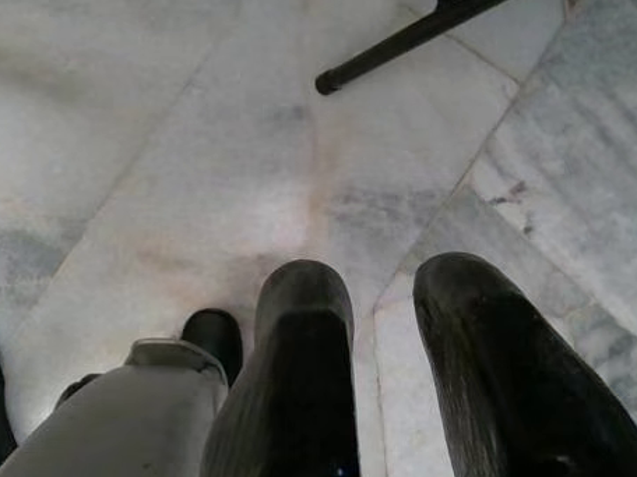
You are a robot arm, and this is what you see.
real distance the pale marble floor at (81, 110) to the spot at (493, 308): 65.6 cm
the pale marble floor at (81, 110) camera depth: 64.3 cm
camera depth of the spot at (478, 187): 68.4 cm
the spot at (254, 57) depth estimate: 65.4 cm
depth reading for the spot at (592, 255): 69.9 cm
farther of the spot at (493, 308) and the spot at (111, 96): the spot at (111, 96)
